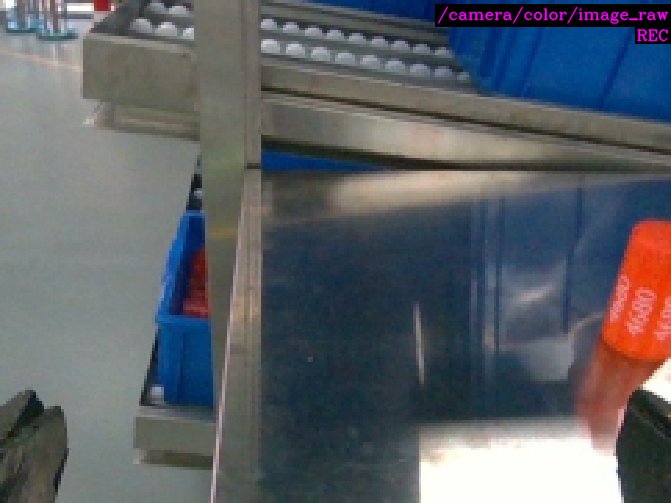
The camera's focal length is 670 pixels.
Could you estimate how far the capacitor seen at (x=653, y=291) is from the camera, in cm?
44.0
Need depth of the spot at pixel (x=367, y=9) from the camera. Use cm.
122.4
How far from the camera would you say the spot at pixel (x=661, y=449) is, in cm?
9.3
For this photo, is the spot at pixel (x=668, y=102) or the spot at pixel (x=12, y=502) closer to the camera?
spot at pixel (x=12, y=502)
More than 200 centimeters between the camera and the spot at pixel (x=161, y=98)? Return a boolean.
false
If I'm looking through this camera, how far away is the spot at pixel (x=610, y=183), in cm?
75.0
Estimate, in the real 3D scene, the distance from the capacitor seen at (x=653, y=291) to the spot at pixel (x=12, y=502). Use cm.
43.4
